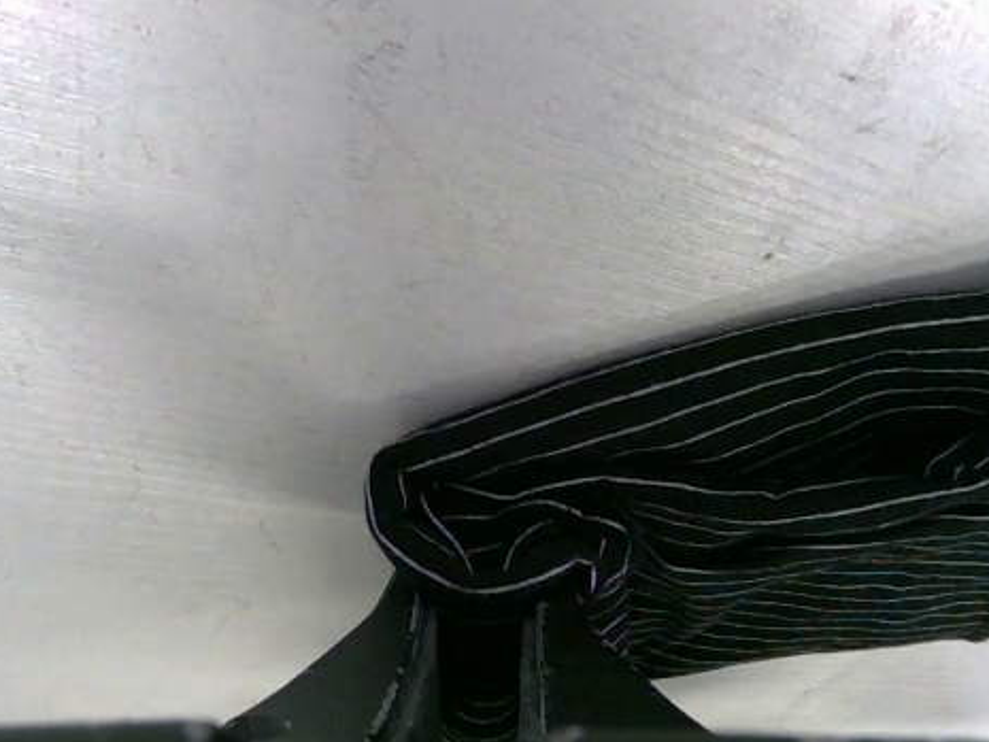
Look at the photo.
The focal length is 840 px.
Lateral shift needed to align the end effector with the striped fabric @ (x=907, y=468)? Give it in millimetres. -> The lateral shift required before the jaws line up with the striped fabric @ (x=907, y=468) is 74 millimetres right.
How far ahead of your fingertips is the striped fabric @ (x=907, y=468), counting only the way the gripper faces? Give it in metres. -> Looking down the gripper's axis, the fingertips are behind the striped fabric @ (x=907, y=468) by 0.015 metres.
